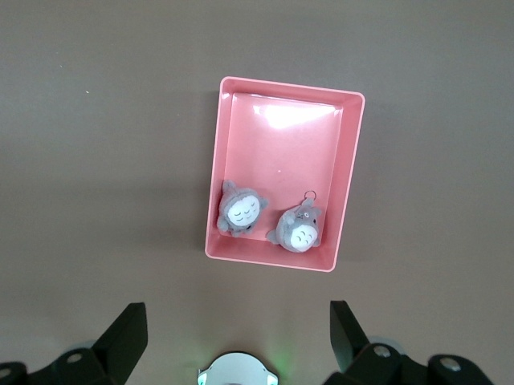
Does the grey plush toy at (242, 204) lie closer than 24cm to the tips of the claw?
no
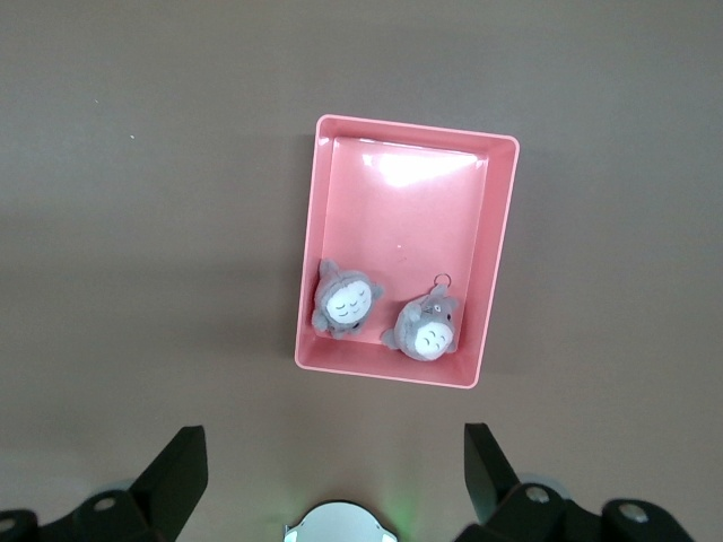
Does the grey plush toy at (345, 296) lie closer than 86cm to the tips of the claw?
yes
